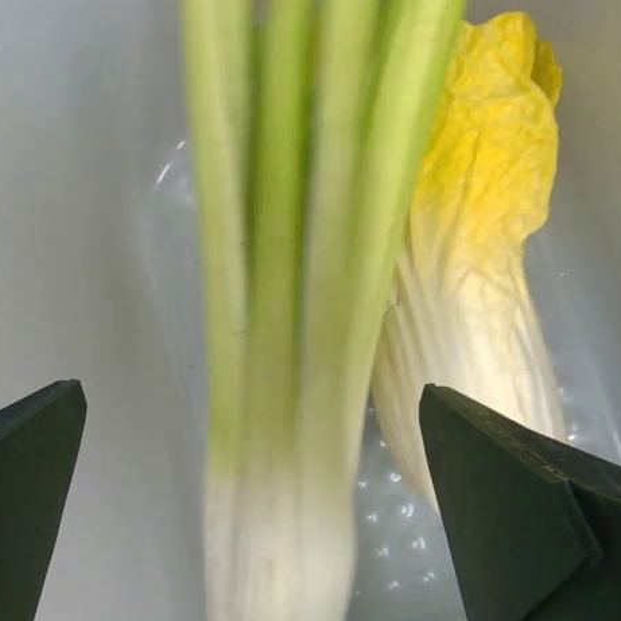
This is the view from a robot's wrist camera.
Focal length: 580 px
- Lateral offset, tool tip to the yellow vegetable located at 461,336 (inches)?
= 3.0 to the right
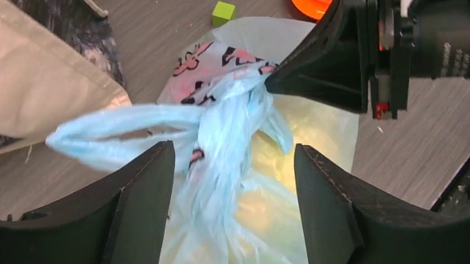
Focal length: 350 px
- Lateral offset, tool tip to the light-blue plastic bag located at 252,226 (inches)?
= 0.6 to the right
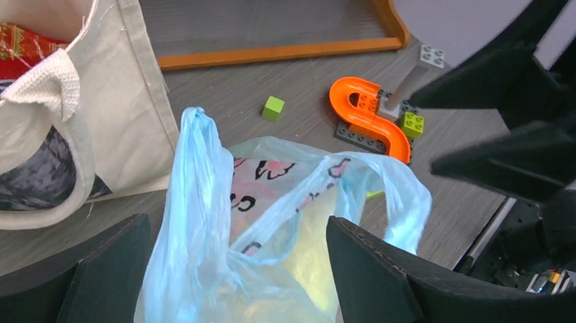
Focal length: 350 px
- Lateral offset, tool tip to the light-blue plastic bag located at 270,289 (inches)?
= 0.9 to the right
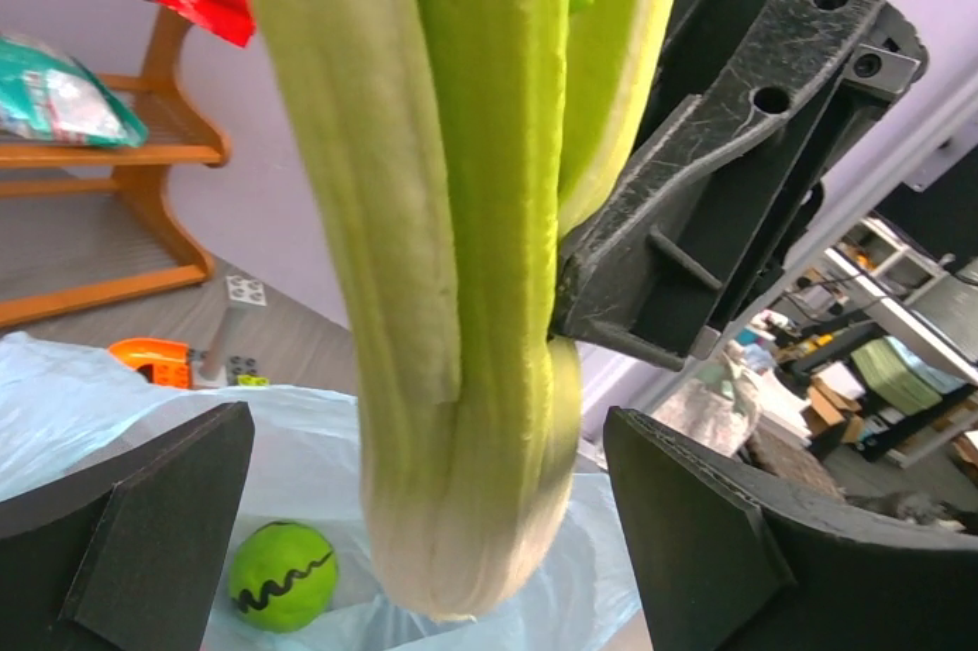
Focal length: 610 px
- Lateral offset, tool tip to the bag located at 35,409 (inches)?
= 5.2 to the left
